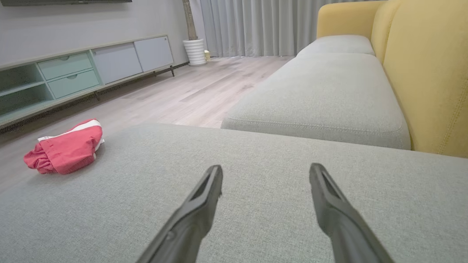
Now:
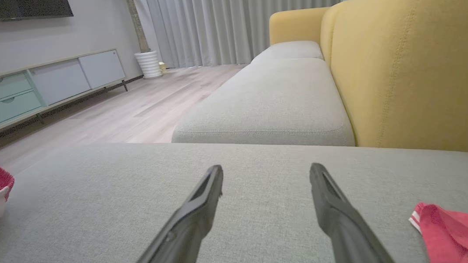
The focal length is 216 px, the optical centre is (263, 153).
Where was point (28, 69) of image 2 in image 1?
[91, 50]
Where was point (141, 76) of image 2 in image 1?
[187, 62]
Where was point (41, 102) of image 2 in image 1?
[99, 81]
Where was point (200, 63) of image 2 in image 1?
[243, 53]
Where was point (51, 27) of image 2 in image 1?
[112, 11]
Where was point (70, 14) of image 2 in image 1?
[129, 0]
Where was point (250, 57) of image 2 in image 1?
[293, 50]
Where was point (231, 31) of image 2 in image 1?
[277, 22]
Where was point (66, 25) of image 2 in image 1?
[125, 10]
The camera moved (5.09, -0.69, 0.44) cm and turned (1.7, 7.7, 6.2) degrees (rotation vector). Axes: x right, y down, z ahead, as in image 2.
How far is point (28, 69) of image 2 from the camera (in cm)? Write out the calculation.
Match in image 1: (91, 50)
Lens distortion: too large to triangulate
Depth: about 167.4 cm
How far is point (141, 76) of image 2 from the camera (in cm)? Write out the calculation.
Match in image 1: (187, 62)
Lens distortion: small
Corrected for the turn = (187, 62) rotated by (-1.7, -7.7, -6.2) degrees = (144, 75)
Parallax in x = 144 - 141 = 3 px, too small to triangulate
Depth: about 341.9 cm
